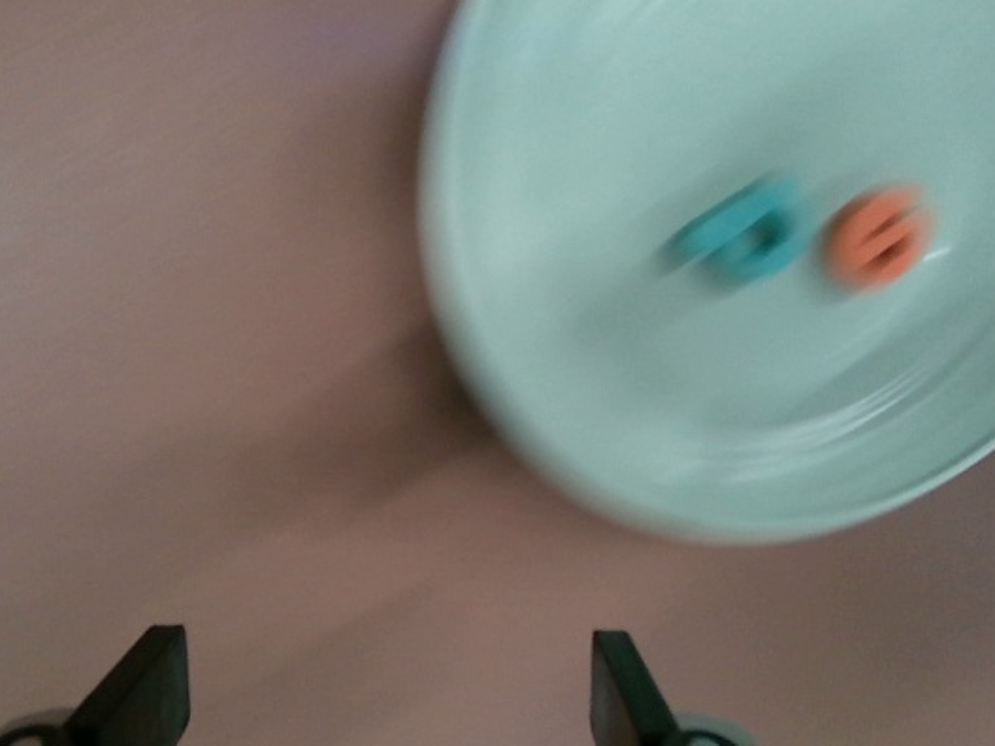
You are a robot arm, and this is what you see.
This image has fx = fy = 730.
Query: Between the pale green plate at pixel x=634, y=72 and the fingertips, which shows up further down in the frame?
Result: the fingertips
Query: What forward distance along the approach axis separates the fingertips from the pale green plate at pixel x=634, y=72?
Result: approximately 1.5 inches
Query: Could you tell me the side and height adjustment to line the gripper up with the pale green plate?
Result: right 2.4 inches, then up 5.4 inches
